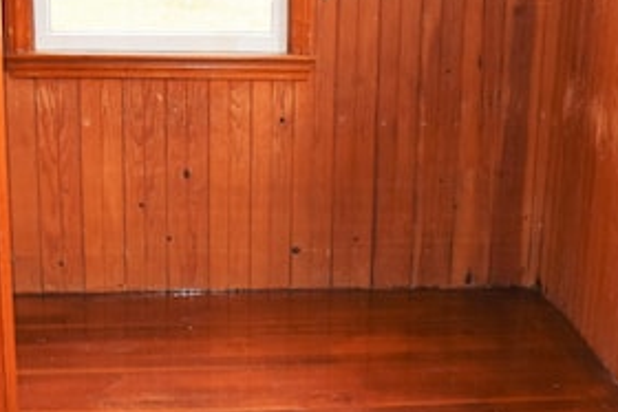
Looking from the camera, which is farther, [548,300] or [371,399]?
[548,300]

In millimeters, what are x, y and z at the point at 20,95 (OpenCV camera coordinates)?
(-996, -383, 3735)

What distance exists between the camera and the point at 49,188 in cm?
383

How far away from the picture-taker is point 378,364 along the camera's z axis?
3445 millimetres

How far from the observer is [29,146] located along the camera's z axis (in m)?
3.78

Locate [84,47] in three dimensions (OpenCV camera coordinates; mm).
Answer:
(-773, -549, 3710)

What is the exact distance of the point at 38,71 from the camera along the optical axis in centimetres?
369

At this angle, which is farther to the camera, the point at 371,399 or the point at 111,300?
the point at 111,300

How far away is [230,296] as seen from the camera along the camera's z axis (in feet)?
13.0

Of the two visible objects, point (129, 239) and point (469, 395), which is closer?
point (469, 395)

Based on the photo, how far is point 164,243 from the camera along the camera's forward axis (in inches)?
154

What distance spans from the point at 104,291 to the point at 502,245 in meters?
1.48

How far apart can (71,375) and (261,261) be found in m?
0.90

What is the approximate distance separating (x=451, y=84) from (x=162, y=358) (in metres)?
1.40

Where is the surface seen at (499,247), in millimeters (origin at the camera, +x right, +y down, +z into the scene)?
(718, 156, 4050)

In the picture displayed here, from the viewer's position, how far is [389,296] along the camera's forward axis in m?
4.00

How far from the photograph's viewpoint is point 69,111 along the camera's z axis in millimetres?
3754

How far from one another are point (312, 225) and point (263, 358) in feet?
2.12

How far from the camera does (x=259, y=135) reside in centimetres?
383

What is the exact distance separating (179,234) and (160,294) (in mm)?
232

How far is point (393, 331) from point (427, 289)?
16.2 inches
